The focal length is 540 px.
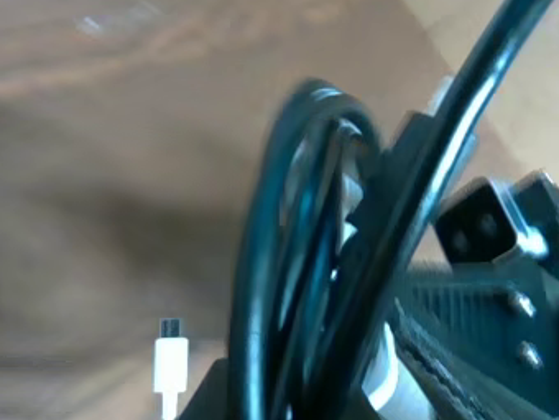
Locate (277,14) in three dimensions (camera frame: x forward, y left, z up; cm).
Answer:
(55.5, 0.3, 20.4)

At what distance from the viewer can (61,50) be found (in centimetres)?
36.6

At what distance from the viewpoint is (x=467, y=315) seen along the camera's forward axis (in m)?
0.186

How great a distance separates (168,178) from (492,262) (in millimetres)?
222

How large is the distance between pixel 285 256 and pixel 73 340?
238 mm

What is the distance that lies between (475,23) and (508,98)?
0.114 meters

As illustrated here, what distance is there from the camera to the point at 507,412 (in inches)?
6.64

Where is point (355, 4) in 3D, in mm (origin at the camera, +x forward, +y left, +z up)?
(685, -99, 266)

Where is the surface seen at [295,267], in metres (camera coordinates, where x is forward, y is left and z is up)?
(0.086, -0.003, -0.009)

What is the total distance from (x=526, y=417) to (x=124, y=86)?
32.8 cm

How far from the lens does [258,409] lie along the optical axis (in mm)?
74

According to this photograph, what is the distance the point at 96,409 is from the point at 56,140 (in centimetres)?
16.2

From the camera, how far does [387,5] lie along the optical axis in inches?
29.24

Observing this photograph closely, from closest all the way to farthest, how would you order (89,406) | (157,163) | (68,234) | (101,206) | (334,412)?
(334,412) → (89,406) → (68,234) → (101,206) → (157,163)

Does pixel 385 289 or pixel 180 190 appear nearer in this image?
pixel 385 289

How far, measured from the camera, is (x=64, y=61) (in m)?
0.363

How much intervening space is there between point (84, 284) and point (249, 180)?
0.161 m

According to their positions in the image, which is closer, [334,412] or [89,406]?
[334,412]

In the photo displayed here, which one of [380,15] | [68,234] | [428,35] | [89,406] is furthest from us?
[428,35]

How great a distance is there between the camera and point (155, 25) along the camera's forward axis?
43.4 centimetres

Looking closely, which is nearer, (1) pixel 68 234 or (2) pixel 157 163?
(1) pixel 68 234

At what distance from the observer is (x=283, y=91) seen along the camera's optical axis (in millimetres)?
503

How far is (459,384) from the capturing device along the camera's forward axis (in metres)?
0.172
